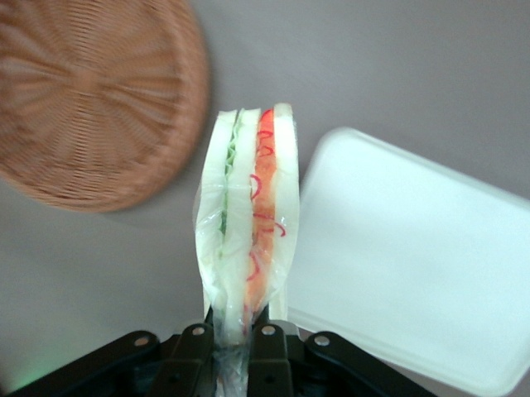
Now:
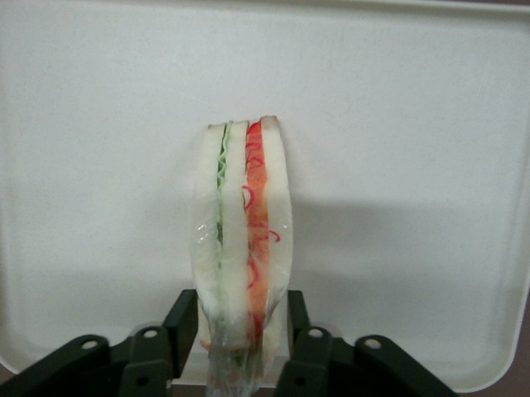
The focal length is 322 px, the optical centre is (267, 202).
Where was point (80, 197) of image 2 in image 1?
[334, 235]
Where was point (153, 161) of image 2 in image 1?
[379, 232]
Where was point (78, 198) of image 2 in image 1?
[333, 235]
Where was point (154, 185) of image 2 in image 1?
[373, 243]
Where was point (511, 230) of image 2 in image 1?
out of view
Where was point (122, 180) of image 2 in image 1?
[359, 235]
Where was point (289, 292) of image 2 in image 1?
on the gripper
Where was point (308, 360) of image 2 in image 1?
on the gripper
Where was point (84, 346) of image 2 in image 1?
on the gripper
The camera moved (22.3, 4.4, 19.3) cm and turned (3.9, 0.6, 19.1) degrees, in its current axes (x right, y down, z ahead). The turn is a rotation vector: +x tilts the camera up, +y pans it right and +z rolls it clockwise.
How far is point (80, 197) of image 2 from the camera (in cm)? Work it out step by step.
Same point in image 1: (334, 235)
Lens distortion: small
Without the rotation = (334, 235) rotated by (-3.9, -0.6, -19.1) degrees = (342, 233)
Parallax in x = 342 − 80 = 262 px
Pixels from centre = 342 − 267 = 75 px
Depth = (focal length × move right − pixels from centre × move ahead) ÷ parallax = (322 × 22.3 − 75 × 19.3) ÷ 262 = (7180.6 − 1447.5) ÷ 262 = 5733.1 ÷ 262 = 21.9 cm
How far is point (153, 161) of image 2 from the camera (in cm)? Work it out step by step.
Same point in image 1: (379, 232)
Lens distortion: small
Without the rotation = (379, 232) rotated by (-3.9, -0.6, -19.1) degrees = (383, 216)
Parallax in x = 383 − 153 = 230 px
Pixels from centre = 383 − 267 = 116 px
Depth = (focal length × move right − pixels from centre × move ahead) ÷ parallax = (322 × 22.3 − 116 × 19.3) ÷ 230 = (7180.6 − 2238.8) ÷ 230 = 4941.8 ÷ 230 = 21.5 cm
